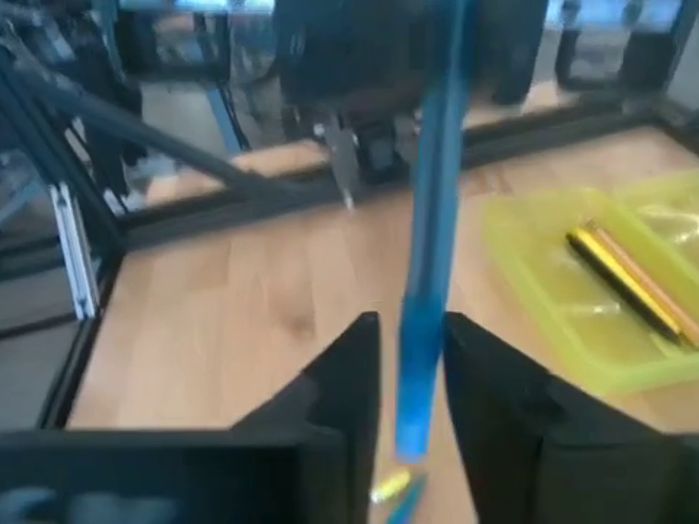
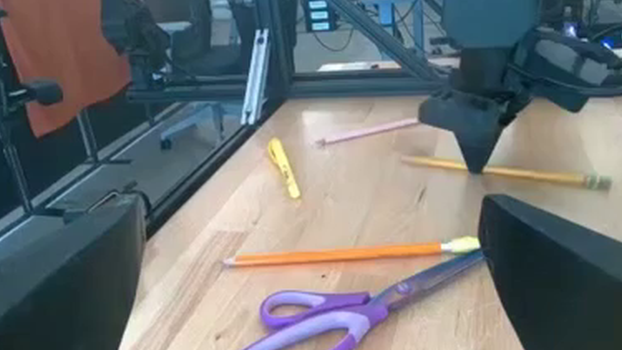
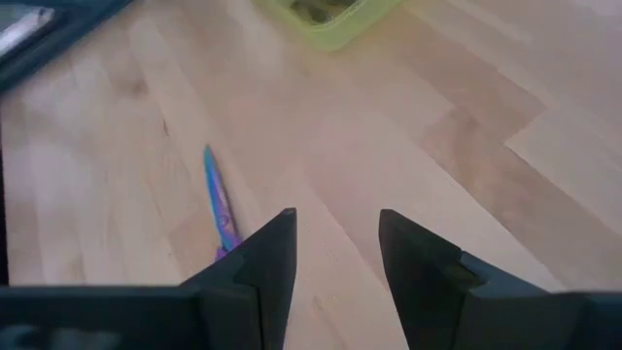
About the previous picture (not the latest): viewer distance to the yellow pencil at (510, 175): 0.52 m
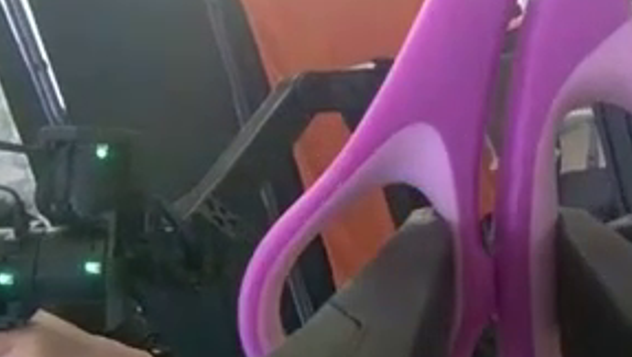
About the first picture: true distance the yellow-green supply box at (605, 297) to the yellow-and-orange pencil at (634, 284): 0.03 m
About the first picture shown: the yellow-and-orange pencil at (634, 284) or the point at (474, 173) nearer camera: the yellow-and-orange pencil at (634, 284)
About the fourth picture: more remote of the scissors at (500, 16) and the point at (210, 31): the point at (210, 31)
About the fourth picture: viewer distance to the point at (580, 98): 0.10 m
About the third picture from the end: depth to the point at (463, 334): 0.34 m
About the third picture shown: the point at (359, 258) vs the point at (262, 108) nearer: the point at (359, 258)
